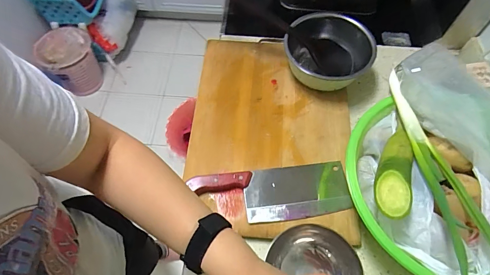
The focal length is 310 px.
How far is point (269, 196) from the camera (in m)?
0.55
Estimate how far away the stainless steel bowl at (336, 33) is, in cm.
67.0
